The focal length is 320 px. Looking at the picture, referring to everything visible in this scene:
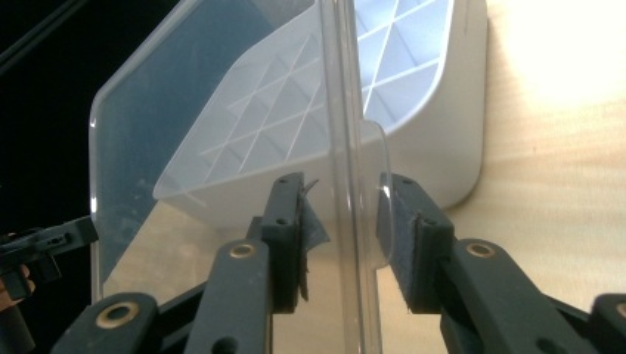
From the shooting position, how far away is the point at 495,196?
0.184 metres

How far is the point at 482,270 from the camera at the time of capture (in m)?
0.063

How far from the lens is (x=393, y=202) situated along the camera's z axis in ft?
0.294

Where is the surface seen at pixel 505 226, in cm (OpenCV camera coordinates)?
(10.4, 2.7, 17.2)

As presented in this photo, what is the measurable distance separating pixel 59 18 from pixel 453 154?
1539mm

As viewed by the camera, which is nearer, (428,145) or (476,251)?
(476,251)

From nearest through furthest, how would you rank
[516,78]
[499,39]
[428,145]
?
1. [428,145]
2. [516,78]
3. [499,39]

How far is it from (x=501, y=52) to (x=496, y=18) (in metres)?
0.047

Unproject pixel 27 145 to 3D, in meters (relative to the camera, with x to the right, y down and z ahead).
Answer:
(-1.041, -0.115, 1.163)

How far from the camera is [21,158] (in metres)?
1.156

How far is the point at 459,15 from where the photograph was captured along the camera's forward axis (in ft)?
0.598

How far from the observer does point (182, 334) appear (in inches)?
2.37

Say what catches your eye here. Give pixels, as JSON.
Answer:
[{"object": "white tray", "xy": [412, 81]}]

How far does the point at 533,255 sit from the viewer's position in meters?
0.156

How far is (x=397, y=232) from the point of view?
8.5 cm

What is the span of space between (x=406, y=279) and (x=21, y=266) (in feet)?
1.167

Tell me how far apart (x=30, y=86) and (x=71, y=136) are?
0.684 ft

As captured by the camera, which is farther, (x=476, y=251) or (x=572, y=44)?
(x=572, y=44)
